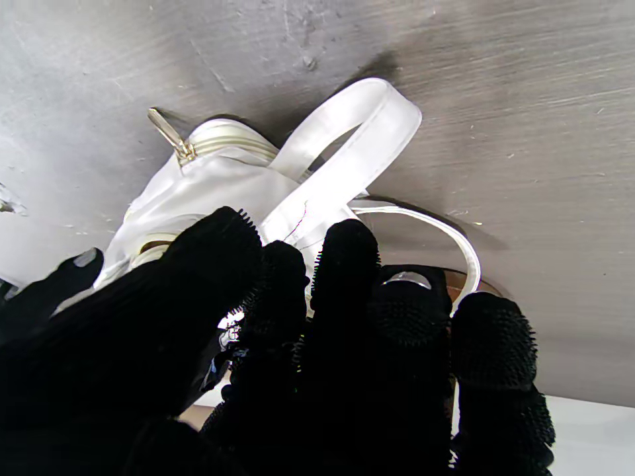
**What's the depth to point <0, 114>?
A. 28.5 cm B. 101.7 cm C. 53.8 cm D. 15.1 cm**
A. 28.5 cm

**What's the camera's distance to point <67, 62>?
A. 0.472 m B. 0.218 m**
B. 0.218 m

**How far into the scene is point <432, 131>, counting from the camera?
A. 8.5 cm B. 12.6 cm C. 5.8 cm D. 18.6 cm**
D. 18.6 cm

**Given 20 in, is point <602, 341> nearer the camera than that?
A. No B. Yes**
B. Yes

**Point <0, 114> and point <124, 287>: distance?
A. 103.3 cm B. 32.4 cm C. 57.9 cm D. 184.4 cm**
B. 32.4 cm

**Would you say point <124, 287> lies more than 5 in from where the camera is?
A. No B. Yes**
A. No

